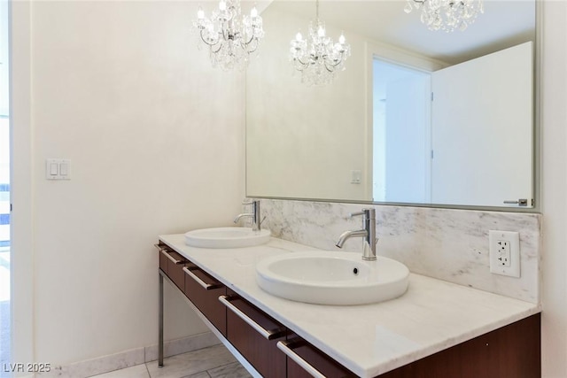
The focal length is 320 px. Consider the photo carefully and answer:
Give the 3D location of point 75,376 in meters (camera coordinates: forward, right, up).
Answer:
(1.73, -1.11, -1.00)

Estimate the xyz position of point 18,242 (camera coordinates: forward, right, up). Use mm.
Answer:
(1602, -1309, -262)

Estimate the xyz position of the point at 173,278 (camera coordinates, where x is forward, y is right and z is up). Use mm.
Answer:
(1638, -556, -451)

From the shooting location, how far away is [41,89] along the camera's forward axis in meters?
1.65

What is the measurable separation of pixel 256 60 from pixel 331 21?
722mm

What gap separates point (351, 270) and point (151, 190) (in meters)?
1.35

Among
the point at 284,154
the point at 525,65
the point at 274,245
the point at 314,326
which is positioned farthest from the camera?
the point at 284,154

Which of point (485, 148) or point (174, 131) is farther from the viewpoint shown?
point (174, 131)

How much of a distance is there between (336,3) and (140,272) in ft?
5.95

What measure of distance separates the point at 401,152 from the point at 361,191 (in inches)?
9.4

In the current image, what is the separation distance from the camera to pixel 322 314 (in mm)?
728

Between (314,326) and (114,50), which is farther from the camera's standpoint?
(114,50)

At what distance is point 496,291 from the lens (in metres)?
0.87

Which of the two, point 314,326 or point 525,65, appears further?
point 525,65

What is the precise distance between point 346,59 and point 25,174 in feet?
5.45

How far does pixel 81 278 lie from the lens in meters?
1.77

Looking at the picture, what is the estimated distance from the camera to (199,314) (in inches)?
50.1

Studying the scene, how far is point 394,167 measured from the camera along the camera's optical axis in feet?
4.03

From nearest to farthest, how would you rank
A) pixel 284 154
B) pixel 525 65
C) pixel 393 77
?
pixel 525 65 → pixel 393 77 → pixel 284 154

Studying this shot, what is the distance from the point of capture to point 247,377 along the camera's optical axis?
5.80 ft

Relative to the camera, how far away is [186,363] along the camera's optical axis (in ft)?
6.24

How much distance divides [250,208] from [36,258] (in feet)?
3.94

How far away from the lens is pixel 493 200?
0.90 metres
